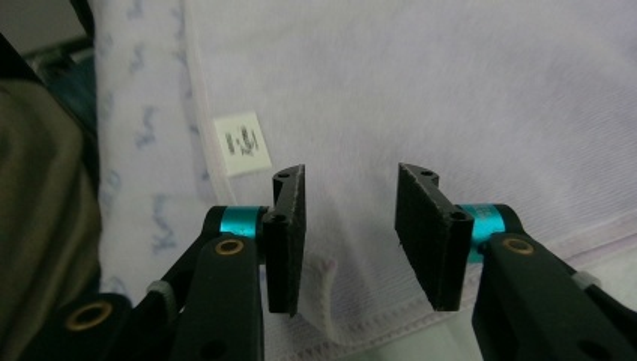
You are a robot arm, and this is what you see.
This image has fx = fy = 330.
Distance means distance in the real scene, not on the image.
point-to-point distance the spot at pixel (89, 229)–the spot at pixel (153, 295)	21 cm.
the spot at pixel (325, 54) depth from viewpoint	21 cm.
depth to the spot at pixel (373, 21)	22 cm.
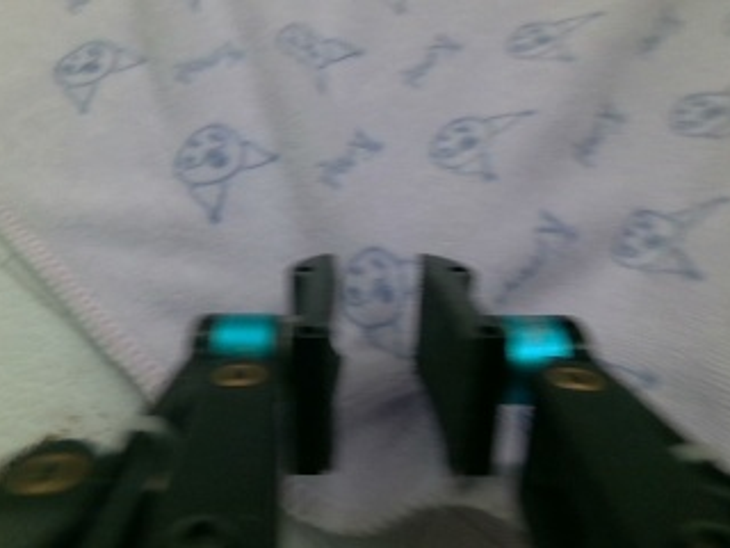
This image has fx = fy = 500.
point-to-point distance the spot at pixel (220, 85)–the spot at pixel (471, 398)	13 cm.
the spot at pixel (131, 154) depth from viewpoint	13 cm.
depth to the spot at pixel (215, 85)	15 cm.
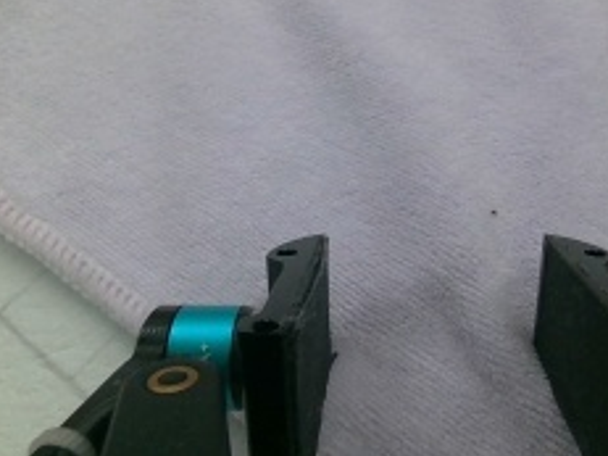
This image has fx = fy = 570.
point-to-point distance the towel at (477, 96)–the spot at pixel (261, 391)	10 cm.
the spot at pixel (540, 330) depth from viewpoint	9 cm.
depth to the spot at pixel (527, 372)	9 cm.
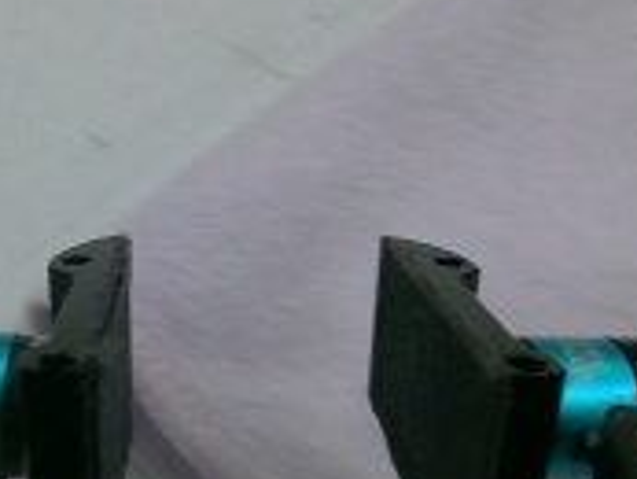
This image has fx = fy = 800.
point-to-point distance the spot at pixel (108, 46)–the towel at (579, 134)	11 cm.
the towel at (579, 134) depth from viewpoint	20 cm.
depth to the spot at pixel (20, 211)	16 cm.
